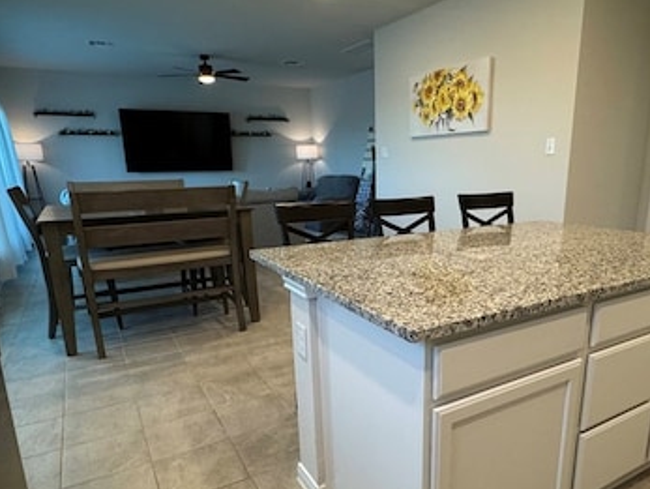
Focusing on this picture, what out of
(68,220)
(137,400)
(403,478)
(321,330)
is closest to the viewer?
(403,478)

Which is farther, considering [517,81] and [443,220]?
[443,220]

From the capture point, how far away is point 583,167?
3225 millimetres

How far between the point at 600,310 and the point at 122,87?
839 cm

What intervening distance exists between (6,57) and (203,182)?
3057 millimetres

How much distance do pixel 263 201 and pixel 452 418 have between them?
4.82 meters

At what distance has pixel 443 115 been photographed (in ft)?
14.0

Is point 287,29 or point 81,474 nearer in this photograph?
point 81,474

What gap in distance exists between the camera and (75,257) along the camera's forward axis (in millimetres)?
3746

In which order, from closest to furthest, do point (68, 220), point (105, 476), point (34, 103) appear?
1. point (105, 476)
2. point (68, 220)
3. point (34, 103)

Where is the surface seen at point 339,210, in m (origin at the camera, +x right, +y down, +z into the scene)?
(0.09, -0.14, 2.32)

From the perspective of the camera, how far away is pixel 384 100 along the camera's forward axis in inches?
201

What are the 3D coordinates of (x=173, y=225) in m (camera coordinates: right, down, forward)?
(-0.92, -0.09, 3.21)

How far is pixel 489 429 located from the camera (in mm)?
1124

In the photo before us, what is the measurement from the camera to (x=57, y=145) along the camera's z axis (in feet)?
26.2

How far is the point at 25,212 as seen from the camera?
352 cm

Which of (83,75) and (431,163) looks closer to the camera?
(431,163)

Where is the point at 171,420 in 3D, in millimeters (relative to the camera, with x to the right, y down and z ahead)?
(-705, 845, 2303)

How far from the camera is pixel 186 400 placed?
250 cm

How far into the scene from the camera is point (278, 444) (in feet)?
6.65

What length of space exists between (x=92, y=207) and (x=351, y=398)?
2250 millimetres

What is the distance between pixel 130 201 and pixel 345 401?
2.09 meters

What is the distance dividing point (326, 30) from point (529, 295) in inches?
186
